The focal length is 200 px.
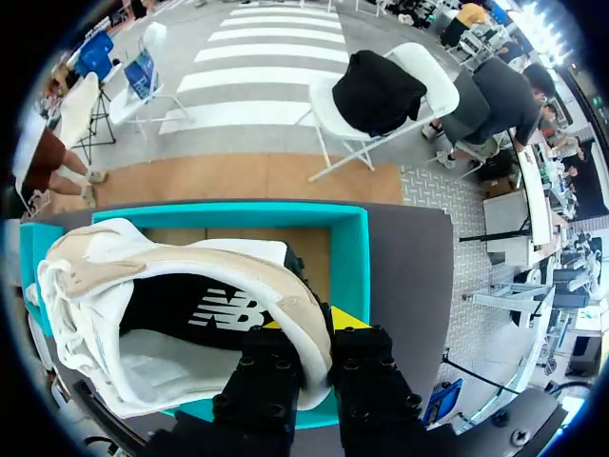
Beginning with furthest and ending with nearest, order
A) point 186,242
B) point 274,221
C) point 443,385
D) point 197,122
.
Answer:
point 443,385 > point 197,122 > point 186,242 > point 274,221

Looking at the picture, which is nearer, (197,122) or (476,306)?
(197,122)

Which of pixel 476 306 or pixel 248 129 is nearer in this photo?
pixel 248 129

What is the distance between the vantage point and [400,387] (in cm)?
5.4

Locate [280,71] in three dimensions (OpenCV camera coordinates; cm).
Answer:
(-30.0, -129.2, 118.8)

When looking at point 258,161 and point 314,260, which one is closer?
point 314,260

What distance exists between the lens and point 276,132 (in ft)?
3.71

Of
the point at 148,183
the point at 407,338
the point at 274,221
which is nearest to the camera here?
the point at 274,221

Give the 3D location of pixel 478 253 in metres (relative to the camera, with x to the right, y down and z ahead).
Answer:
(1.501, 0.183, 1.430)

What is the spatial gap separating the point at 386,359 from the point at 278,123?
135.2cm

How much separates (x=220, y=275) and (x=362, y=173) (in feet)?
4.17

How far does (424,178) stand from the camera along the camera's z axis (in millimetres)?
1349

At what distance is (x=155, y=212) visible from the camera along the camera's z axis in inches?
6.55

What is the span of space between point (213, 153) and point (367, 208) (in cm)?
109.4

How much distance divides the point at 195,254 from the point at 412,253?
399 mm

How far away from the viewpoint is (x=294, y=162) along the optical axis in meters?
1.15

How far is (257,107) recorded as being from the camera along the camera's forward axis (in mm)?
1125

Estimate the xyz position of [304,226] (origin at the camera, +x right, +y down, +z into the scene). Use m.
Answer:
(-0.020, -0.012, 0.308)

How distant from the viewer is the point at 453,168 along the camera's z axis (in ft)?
4.72

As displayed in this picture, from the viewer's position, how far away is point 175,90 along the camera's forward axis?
3.296 ft

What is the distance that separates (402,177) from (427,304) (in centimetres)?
113.7

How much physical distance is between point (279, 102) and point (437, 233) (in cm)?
130.5

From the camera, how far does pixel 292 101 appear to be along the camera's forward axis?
3.863ft
